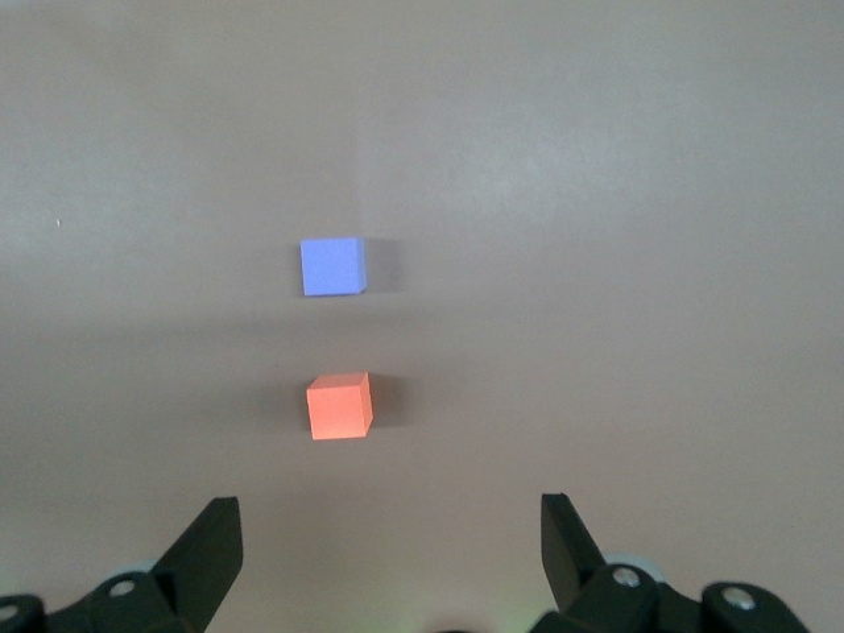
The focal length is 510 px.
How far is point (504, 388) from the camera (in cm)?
62.8
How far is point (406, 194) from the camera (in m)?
0.591
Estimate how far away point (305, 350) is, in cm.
63.1
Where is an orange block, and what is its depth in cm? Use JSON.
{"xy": [338, 398], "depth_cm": 57.5}
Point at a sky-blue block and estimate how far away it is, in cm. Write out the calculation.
Location: (332, 260)
Edge pixels: (332, 238), (335, 294)
Span in pixels = √((335 - 332)² + (294 - 238)²) = 56 px
Real span ≈ 6.0 cm
Distance = focal length · real span / span in pixels = 510 · 6.0 / 56 = 54.6 cm
